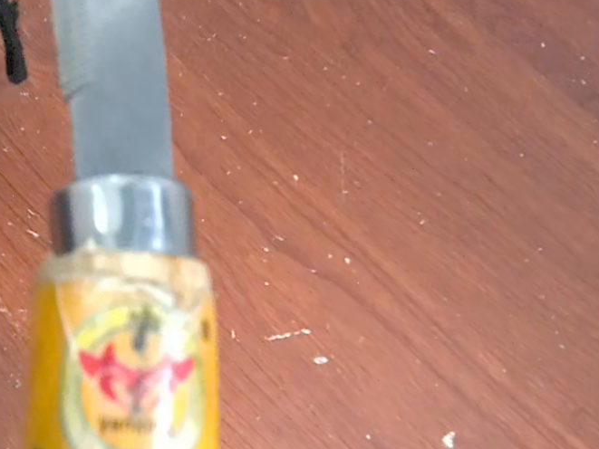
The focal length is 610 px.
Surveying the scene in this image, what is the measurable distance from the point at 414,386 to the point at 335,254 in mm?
58

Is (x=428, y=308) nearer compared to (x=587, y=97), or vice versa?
(x=428, y=308)

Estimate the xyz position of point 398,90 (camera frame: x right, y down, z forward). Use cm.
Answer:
(4.3, -6.1, 33.8)

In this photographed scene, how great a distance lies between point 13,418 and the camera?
0.611ft

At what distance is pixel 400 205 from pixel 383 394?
0.09m

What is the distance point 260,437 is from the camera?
0.22m

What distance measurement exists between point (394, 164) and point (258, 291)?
99mm

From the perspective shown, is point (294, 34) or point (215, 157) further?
point (294, 34)

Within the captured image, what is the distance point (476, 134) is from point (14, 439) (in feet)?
0.85

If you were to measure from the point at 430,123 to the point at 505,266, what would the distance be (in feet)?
0.24

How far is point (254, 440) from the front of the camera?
0.22 m

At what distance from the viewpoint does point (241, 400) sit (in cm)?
22.5

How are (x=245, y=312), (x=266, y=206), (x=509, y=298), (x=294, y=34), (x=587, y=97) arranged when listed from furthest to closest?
(x=587, y=97)
(x=294, y=34)
(x=509, y=298)
(x=266, y=206)
(x=245, y=312)

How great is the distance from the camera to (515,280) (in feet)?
1.01

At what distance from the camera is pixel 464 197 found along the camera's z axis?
1.050 feet

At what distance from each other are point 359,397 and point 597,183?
0.592 feet

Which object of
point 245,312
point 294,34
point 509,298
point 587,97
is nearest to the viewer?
point 245,312

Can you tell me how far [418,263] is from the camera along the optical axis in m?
0.29

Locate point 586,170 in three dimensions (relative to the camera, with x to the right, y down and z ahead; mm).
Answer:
(134, -22, 361)

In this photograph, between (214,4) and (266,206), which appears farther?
(214,4)

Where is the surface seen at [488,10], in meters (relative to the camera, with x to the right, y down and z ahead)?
(0.096, -0.109, 0.396)

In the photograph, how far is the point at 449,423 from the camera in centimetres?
25.8

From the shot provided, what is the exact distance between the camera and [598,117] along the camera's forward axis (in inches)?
15.14
